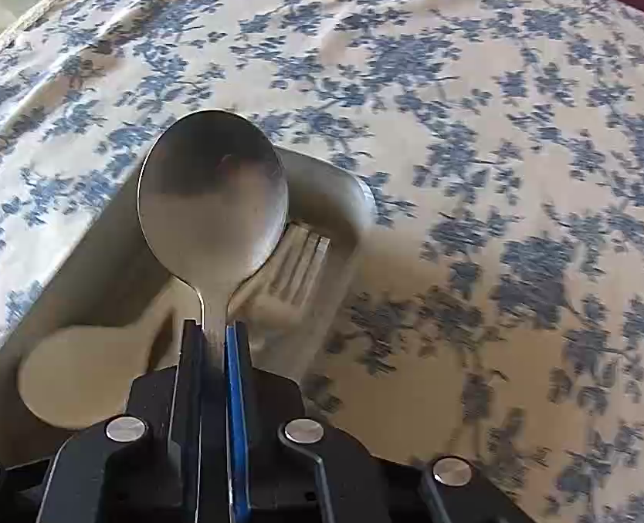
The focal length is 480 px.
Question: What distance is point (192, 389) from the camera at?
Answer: 4 in

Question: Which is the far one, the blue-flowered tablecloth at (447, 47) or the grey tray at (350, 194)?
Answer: the blue-flowered tablecloth

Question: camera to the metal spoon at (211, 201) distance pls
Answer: 5 in

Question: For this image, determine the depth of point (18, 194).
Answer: 11 in

